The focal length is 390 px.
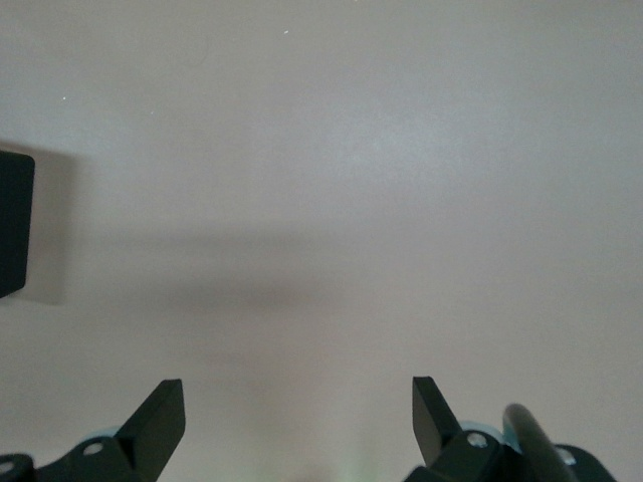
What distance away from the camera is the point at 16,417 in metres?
0.69

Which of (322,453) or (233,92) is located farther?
(322,453)

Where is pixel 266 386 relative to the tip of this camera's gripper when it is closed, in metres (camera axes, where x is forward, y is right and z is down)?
(0.508, -0.088, 0.189)

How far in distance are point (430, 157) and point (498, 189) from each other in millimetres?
121

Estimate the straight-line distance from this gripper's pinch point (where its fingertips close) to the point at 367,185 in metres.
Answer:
0.48

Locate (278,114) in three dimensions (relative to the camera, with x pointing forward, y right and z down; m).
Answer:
(0.603, -0.070, -0.198)

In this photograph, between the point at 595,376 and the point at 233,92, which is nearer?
the point at 233,92

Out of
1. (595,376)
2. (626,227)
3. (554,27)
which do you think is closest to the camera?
(554,27)

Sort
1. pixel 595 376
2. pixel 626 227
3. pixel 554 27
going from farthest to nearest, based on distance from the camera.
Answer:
1. pixel 595 376
2. pixel 626 227
3. pixel 554 27

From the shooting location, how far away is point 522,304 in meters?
0.64

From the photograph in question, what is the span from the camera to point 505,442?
5.02 inches

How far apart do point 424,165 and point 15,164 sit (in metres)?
0.62

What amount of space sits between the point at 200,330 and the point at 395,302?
13.08 inches

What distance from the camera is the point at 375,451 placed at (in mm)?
686

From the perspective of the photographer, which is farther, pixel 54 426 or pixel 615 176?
pixel 54 426

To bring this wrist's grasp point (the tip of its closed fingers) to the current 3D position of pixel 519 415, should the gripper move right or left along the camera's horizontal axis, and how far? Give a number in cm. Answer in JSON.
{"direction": "right", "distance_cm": 9.0}

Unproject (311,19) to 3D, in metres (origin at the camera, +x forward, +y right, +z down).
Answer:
(0.581, -0.018, -0.336)

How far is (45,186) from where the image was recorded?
0.63m

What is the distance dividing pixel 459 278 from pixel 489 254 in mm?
62

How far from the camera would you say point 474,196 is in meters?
0.61

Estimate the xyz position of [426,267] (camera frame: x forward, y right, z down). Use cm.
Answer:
(63.4, 16.7, 4.1)

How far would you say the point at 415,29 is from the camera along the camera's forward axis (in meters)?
0.58

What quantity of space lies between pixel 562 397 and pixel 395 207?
17.31 inches

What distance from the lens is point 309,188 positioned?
61.9 cm

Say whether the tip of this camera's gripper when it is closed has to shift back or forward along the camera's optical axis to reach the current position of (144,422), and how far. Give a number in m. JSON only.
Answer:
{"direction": "back", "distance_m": 0.044}

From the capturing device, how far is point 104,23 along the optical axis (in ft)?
1.93

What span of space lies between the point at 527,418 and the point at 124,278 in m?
0.65
